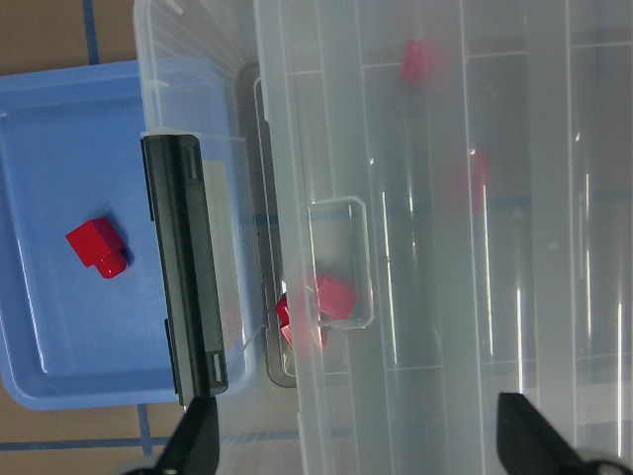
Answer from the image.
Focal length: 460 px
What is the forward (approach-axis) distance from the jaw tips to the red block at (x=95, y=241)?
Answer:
approximately 11.2 in
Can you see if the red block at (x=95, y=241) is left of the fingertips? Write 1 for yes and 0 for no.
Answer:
1
